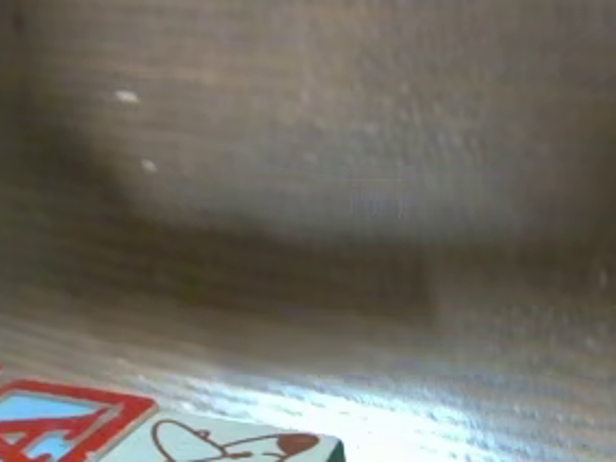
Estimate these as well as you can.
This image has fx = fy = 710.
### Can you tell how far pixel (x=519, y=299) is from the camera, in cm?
14.6 cm

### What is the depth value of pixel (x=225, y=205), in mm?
167 mm

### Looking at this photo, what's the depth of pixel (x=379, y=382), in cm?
15.4 cm

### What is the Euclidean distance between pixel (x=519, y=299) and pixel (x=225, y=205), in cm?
7.0 cm

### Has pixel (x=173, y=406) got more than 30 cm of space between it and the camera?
nope

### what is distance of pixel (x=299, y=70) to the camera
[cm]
16.3 cm

